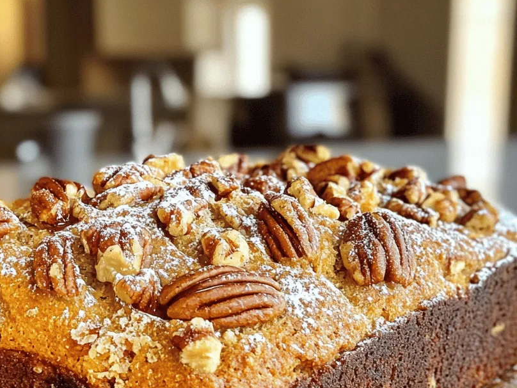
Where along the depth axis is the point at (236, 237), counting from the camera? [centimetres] 33 centimetres or so.
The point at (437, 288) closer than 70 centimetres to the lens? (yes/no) Yes
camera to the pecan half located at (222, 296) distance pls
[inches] Somewhere near 13 inches.
